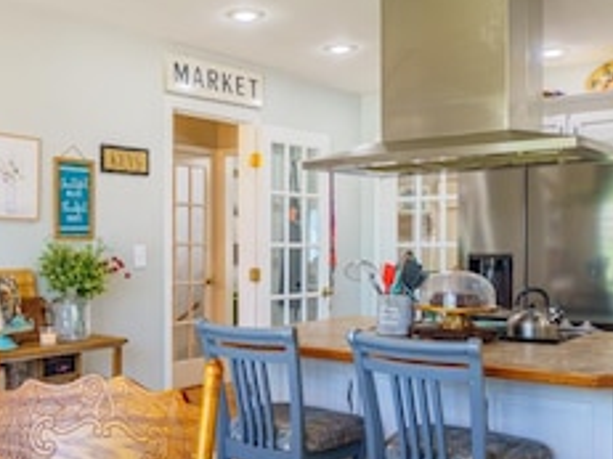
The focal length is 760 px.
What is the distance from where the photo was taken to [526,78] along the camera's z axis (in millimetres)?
3145

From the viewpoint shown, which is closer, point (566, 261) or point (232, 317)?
point (566, 261)

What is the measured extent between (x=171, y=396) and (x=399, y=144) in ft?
6.53

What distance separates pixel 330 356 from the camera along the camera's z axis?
275 cm

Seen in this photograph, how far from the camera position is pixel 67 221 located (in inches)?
147

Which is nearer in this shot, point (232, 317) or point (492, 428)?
point (492, 428)

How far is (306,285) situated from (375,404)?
10.1 ft

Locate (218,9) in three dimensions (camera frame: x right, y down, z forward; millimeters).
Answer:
(-462, -1096, 3828)

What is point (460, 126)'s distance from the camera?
308cm

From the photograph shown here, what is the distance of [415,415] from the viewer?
7.62 feet

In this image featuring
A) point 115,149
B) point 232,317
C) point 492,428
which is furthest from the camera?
point 232,317

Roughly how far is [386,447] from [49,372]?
1.54 meters

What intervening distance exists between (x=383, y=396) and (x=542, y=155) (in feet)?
3.80

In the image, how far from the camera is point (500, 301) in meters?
4.74

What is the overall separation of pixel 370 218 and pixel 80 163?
8.89ft

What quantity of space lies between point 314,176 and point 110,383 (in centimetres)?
427

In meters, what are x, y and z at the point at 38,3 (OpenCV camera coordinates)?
(-1.32, -1.10, 3.58)

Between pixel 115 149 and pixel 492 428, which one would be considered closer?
pixel 492 428

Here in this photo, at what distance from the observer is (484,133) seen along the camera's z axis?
2998mm

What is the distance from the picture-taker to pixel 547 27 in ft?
14.6

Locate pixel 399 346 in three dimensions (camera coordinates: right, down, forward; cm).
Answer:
(24, 33, 225)

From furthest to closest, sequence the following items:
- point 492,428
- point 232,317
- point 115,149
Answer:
point 232,317 > point 115,149 > point 492,428

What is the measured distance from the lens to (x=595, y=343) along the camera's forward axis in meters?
3.03
